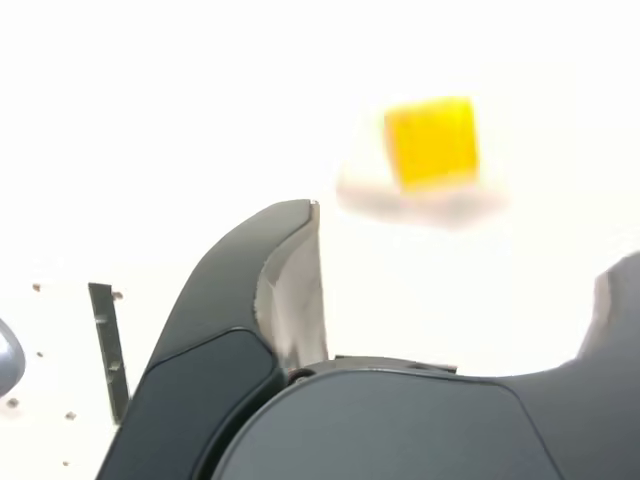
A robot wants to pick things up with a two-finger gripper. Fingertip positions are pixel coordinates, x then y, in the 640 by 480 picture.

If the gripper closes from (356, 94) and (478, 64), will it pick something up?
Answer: No

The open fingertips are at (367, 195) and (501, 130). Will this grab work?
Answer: Yes

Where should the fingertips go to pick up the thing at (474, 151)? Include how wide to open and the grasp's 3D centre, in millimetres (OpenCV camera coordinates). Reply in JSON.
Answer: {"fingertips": [[368, 152], [483, 125]], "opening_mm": 67, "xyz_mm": [63, -59, 227]}

